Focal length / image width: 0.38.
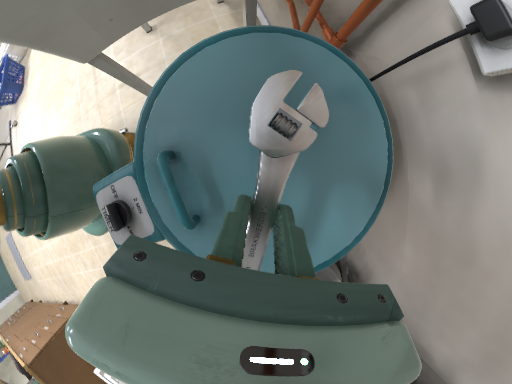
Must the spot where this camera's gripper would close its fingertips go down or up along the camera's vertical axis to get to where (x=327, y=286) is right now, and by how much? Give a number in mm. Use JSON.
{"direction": "down", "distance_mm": 20}

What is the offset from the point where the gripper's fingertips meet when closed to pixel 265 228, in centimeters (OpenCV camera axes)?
(0.2, 1.3, -0.5)

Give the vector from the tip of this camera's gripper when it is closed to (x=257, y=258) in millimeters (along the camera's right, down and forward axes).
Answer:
(-4, 40, 1)

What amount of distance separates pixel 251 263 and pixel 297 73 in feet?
0.498

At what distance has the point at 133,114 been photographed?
30.37 inches

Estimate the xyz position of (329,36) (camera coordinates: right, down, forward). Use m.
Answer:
(0.150, -0.317, 0.287)

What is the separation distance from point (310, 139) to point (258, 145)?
0.121 feet

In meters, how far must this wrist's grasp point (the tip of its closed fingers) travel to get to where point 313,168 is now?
0.096

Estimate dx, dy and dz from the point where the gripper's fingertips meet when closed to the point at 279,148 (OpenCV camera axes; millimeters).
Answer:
(11, -45, -21)

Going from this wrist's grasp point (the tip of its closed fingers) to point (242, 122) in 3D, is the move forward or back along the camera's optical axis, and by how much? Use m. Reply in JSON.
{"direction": "forward", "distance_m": 0.050}

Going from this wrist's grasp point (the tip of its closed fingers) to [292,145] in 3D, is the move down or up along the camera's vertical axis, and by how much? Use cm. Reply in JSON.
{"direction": "up", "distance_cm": 4.7}

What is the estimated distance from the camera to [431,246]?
10.40 inches

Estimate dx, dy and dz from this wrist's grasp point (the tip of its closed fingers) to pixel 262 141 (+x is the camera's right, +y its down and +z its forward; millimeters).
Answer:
(-1, -49, -22)

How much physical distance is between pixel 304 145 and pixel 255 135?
3.5cm

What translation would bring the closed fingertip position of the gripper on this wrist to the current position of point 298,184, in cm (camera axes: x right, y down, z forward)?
(4.3, -2.3, 6.5)

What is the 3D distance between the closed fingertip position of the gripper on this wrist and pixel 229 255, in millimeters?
72

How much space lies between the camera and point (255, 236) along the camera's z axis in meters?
0.148

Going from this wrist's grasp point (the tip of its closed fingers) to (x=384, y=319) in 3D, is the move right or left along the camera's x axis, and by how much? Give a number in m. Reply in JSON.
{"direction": "right", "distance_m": 0.041}

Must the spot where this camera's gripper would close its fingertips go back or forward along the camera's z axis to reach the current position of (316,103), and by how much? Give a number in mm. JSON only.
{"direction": "back", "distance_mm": 27}

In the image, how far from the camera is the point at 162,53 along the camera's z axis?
0.716 meters
